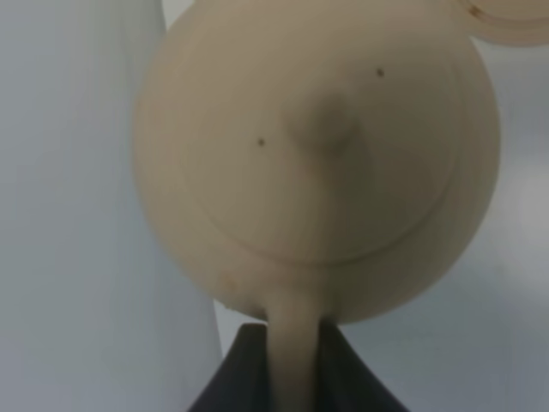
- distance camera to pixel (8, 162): 274 millimeters
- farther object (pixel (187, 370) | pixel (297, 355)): pixel (187, 370)
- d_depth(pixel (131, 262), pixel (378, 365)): 51 millimeters
